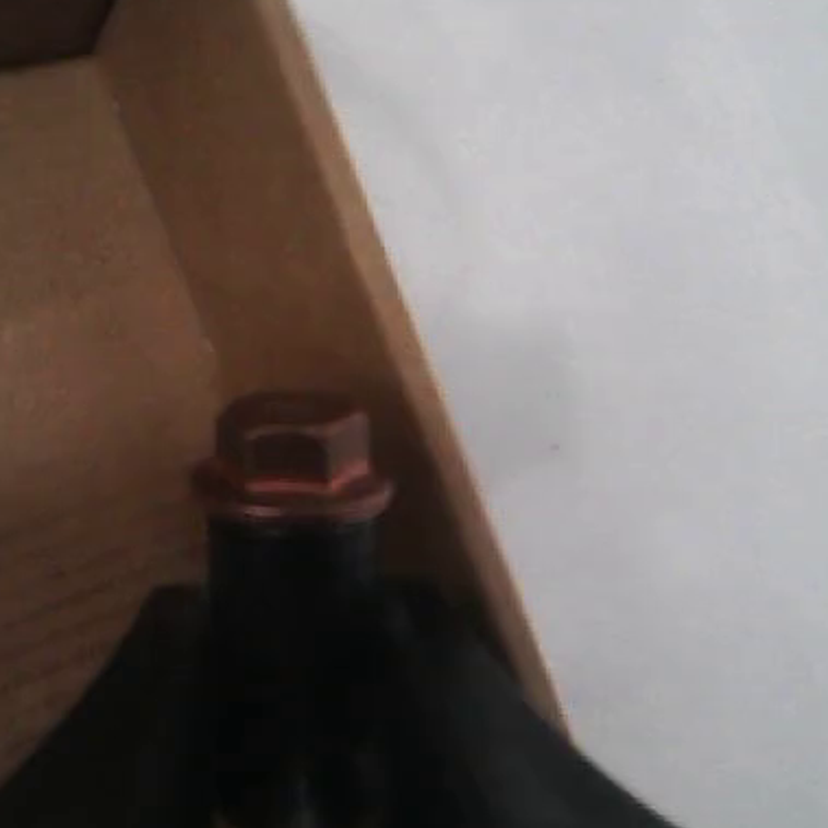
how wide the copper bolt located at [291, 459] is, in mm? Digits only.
16
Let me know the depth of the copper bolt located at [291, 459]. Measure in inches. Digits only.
4.1
